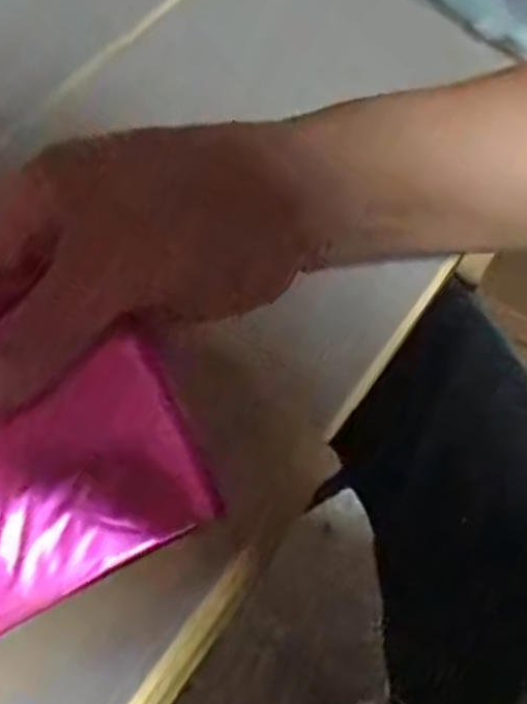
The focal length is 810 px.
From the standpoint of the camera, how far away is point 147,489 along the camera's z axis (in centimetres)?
26.8

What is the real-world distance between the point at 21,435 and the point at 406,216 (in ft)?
0.48

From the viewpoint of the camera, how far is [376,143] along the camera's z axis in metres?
0.27

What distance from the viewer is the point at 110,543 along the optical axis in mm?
245

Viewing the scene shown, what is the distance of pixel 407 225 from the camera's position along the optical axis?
28.2cm

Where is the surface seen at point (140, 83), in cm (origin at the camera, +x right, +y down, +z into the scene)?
(-7.8, -17.0, 51.6)

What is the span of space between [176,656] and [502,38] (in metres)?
0.34

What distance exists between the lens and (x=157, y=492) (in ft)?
0.88

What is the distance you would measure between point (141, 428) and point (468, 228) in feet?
0.44

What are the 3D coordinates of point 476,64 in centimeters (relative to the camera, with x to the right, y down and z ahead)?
(11.4, -15.3, 42.7)

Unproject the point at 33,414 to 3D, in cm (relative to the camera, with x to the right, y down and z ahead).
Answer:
(-7.3, 2.0, 26.1)

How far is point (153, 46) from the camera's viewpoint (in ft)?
1.64

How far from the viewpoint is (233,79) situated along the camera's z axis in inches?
19.66

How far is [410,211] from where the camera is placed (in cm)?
27.8

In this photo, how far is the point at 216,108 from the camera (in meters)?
0.51
